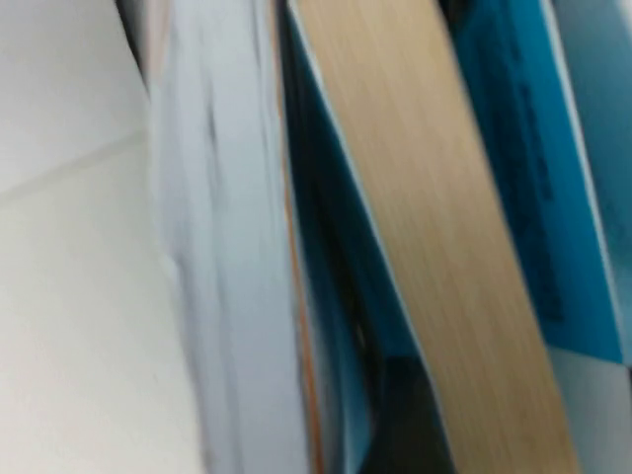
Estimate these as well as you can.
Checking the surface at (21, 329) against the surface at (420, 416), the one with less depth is the surface at (420, 416).
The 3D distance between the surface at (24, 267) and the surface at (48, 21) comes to 0.14 m.
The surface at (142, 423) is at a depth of 0.35 m.
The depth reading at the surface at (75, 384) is 0.35 m.
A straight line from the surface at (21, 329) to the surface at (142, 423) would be 0.09 m long.
